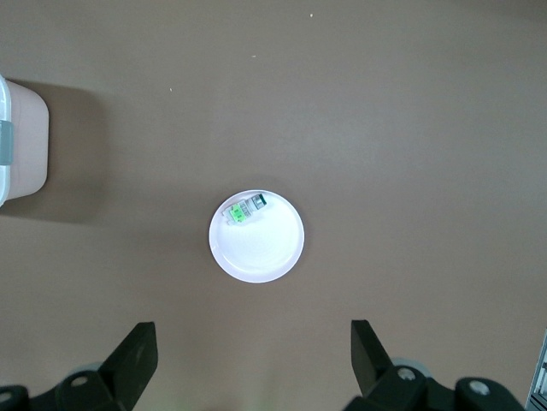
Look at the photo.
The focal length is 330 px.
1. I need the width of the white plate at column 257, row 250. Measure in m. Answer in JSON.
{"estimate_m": 0.183}
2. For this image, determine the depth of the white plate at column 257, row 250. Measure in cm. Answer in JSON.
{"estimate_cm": 66.2}
